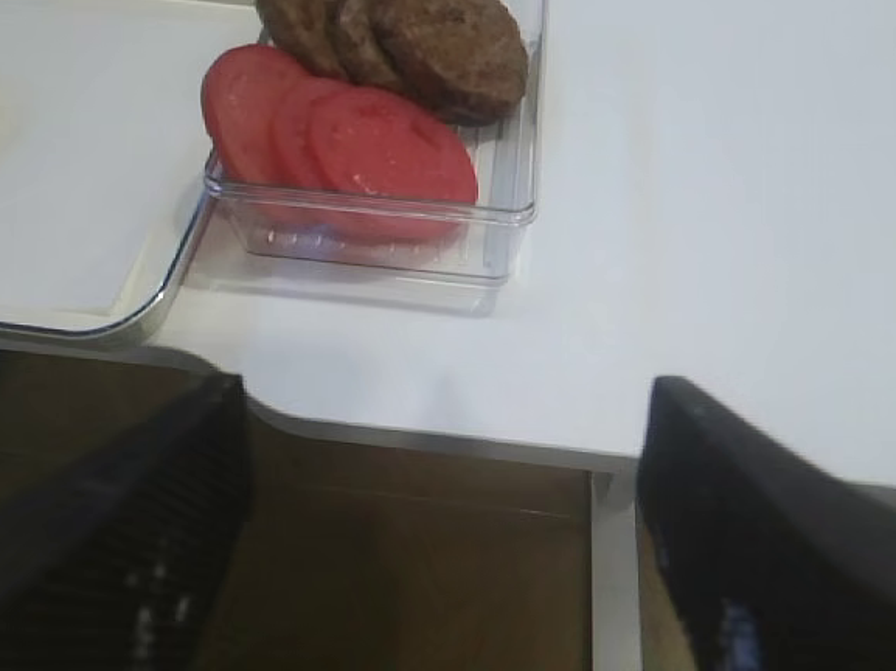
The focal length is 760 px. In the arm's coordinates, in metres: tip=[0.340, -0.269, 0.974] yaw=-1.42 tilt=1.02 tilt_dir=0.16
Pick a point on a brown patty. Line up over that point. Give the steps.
Brown patty: at (451, 38)
Where the gripper would land: (450, 640)
Error right in the image ≈ 0.001 m
Error up in the image ≈ 0.267 m
Image right, in the arm's axes = (cos(yaw), sin(yaw)) = (cos(-1.42), sin(-1.42)) = (0.150, -0.989)
Image up, in the arm's axes = (-sin(yaw), cos(yaw)) = (0.989, 0.150)
Move = error right × image right + error up × image up = 0.001 × (0.150, -0.989) + 0.267 × (0.989, 0.150) = (0.264, 0.039) m
Target = tip + move = (0.340, -0.269) + (0.264, 0.039) = (0.604, -0.230) m
Length of the move = √(0.264² + 0.039²) = 0.267 m
Already lined up (within 0.02 m)? 0.267 ≥ 0.02, so no
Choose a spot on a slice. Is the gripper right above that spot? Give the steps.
Slice: at (375, 142)
Where the gripper would land: (450, 640)
Error right in the image ≈ -0.033 m
Error up in the image ≈ 0.196 m
Image right, in the arm's axes = (cos(yaw), sin(yaw)) = (cos(-1.42), sin(-1.42)) = (0.150, -0.989)
Image up, in the arm's axes = (-sin(yaw), cos(yaw)) = (0.989, 0.150)
Move = error right × image right + error up × image up = -0.033 × (0.150, -0.989) + 0.196 × (0.989, 0.150) = (0.189, 0.062) m
Target = tip + move = (0.340, -0.269) + (0.189, 0.062) = (0.529, -0.207) m
Length of the move = √(0.189² + 0.062²) = 0.199 m
Lined up (within 0.02 m)? 0.199 ≥ 0.02, so no
